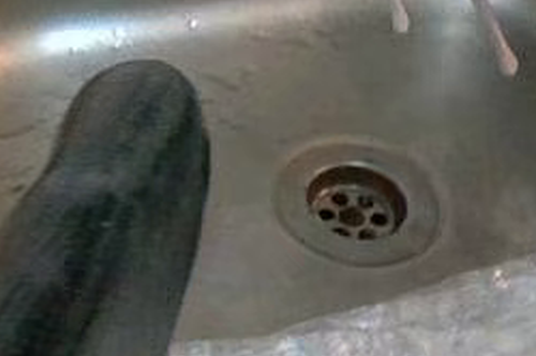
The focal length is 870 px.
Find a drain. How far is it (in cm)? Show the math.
Location: (354, 200)
Opposite edges: (275, 202), (436, 202)
Size in the image = 436 − 275 = 161 px
Actual size ≈ 8.4 cm
Depth = focal length × actual size ÷ size in the image = 870 × 8.4 ÷ 161 = 45.4 cm
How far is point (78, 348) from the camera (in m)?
0.06
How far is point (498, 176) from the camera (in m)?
0.47
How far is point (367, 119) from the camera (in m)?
0.48
